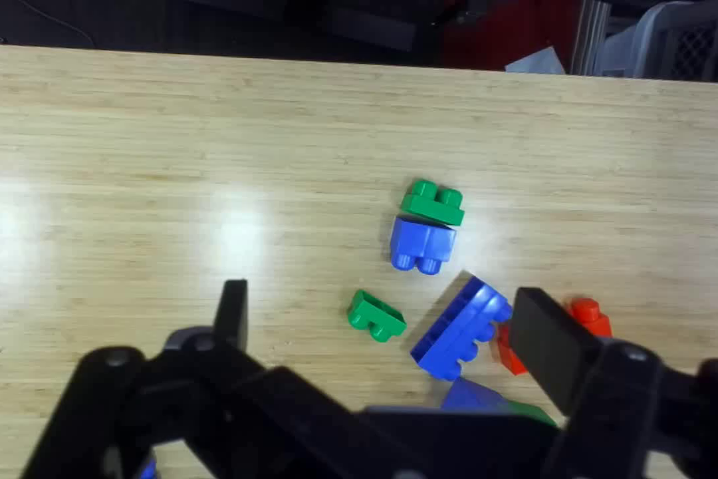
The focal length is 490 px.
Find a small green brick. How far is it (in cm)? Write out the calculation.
Pixel: (373, 315)
Endpoints: (351, 304), (400, 333)
Size in pixels = √((400 - 351)² + (333 - 304)²) = 57 px
True size ≈ 6.9 cm
Distance = focal length · true size / size in pixels = 490 · 6.9 / 57 = 59.3 cm
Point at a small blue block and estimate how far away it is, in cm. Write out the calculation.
Pixel: (479, 307)
Endpoints: (428, 372), (495, 291)
Size in pixels = √((495 - 428)² + (372 - 291)²) = 105 px
True size ≈ 12.6 cm
Distance = focal length · true size / size in pixels = 490 · 12.6 / 105 = 58.8 cm
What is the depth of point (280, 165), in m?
0.555
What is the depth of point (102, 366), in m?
0.103
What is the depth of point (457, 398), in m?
0.606
